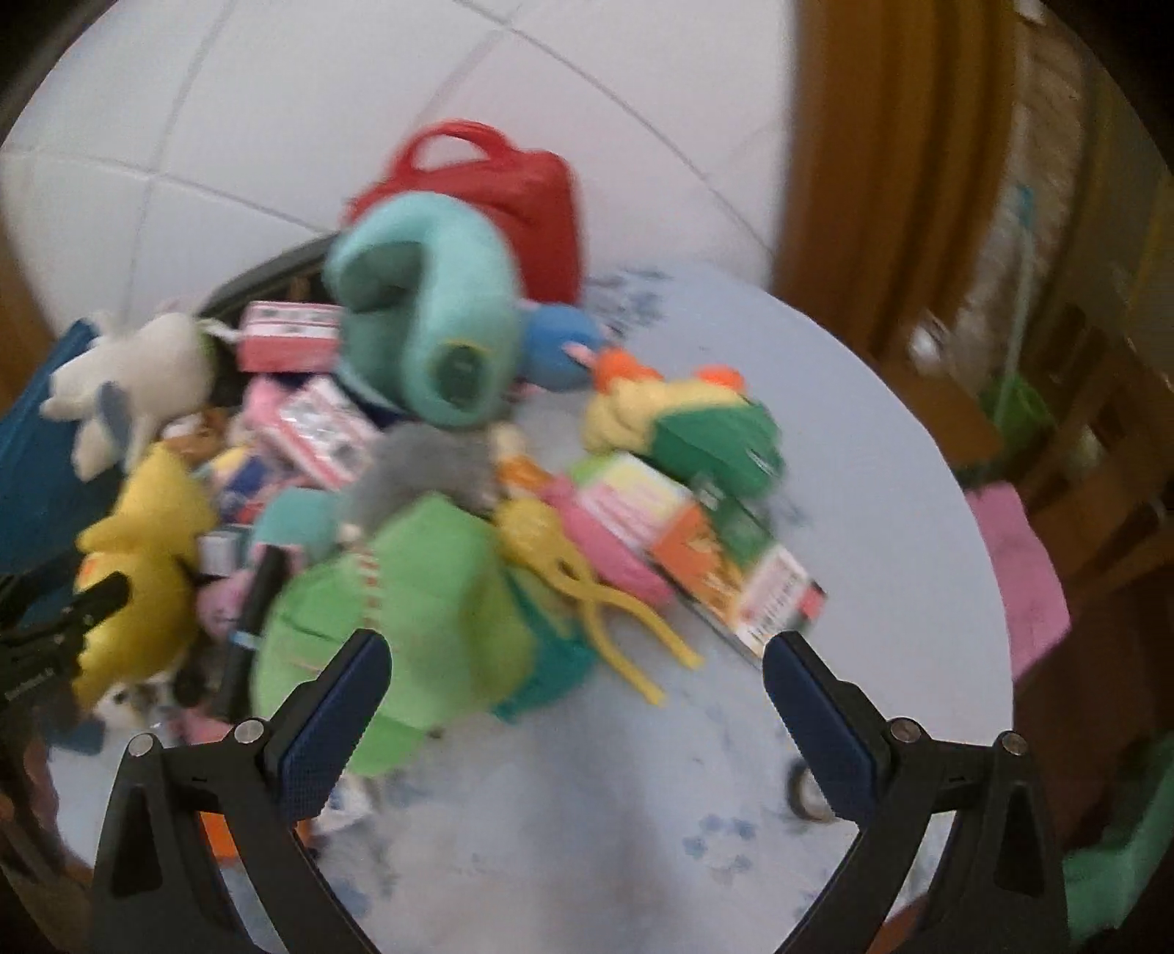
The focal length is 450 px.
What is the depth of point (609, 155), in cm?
53.8
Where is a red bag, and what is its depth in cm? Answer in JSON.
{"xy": [523, 190], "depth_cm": 41.2}
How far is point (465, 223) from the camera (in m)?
0.322
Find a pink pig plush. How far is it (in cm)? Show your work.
Position in the image: (605, 551)
Opposite edges: (545, 487), (659, 607)
Span in pixels = sqrt((659 - 545)^2 + (607 - 487)^2) = 166 px
Physical span: about 13.1 cm
Distance from the camera = focal length * physical span / span in pixels = 450 * 13.1 / 166 = 35.5 cm
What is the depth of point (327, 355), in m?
0.419
